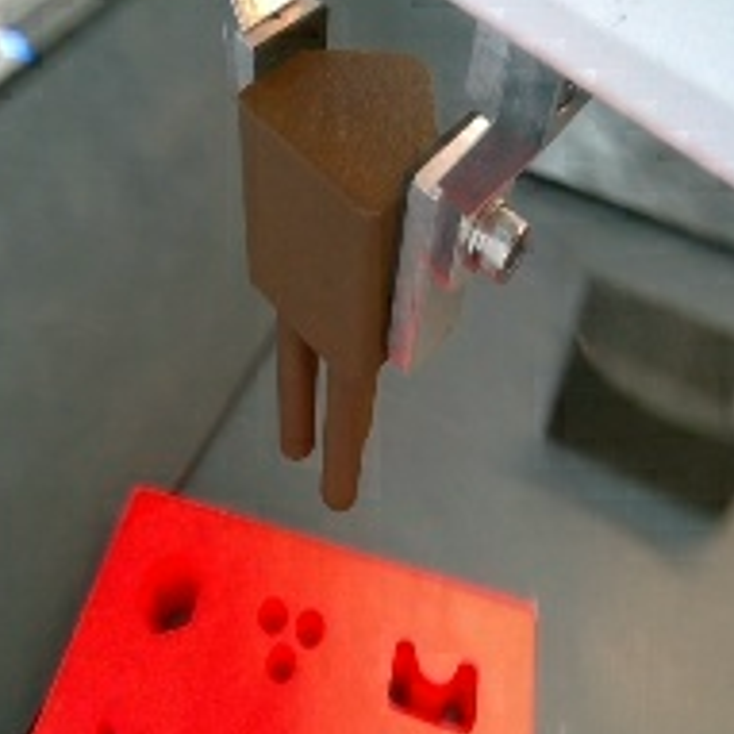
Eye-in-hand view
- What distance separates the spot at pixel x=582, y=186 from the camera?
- Close to 23.0 inches.
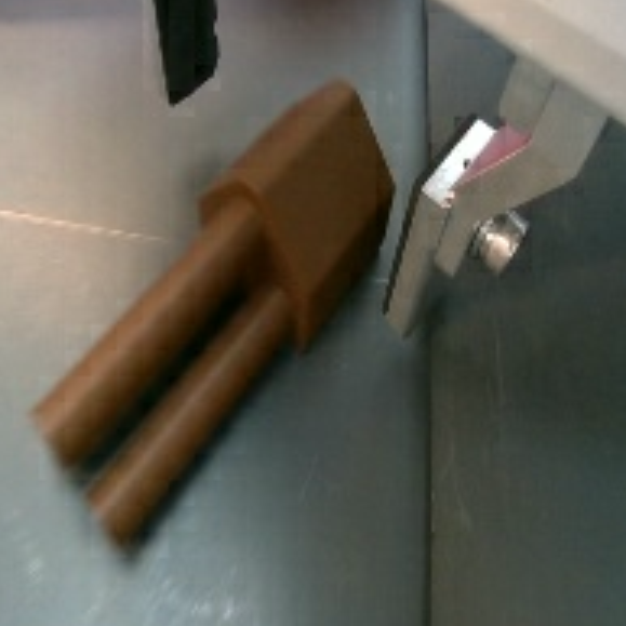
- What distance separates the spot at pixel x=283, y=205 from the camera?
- Close to 4.8 inches.
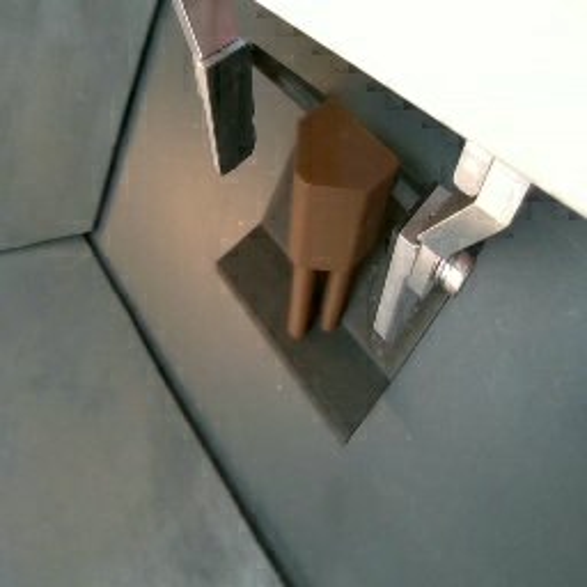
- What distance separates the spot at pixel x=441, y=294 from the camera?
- Close to 7.6 inches.
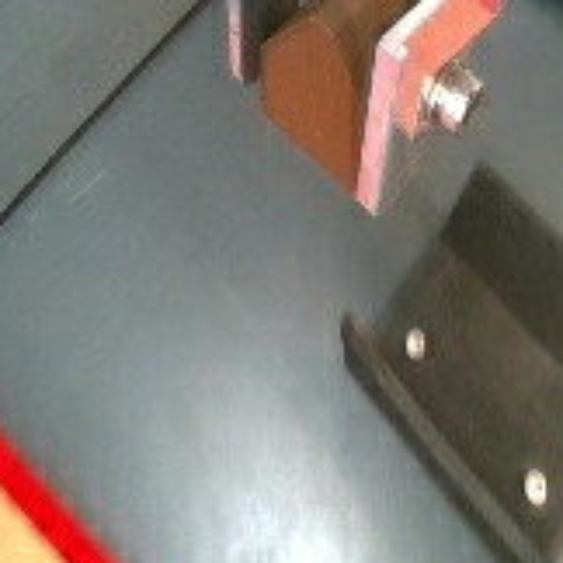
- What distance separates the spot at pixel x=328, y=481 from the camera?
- Close to 11.5 inches.
